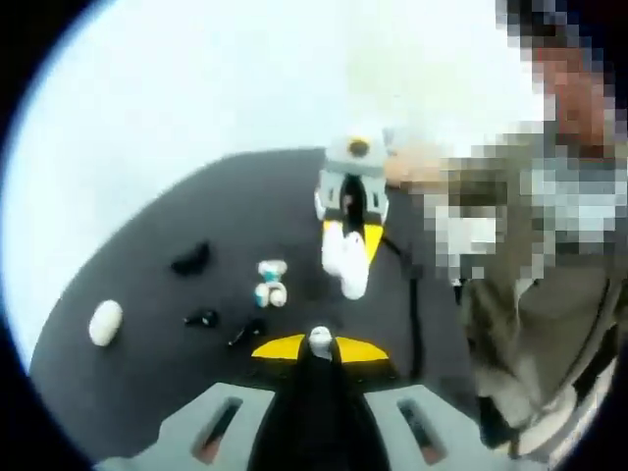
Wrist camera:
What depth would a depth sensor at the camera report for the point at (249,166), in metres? It's about 0.562 meters away.
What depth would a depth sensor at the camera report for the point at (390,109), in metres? It's about 0.569 meters away.
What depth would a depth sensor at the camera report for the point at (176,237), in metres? It's about 0.274 meters away.
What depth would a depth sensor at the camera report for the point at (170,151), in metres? It's about 0.483 meters away.
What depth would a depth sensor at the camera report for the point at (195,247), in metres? It's about 0.230 meters away.
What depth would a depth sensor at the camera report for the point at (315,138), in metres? It's about 0.685 meters away.
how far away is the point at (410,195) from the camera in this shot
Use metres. 0.336 meters.
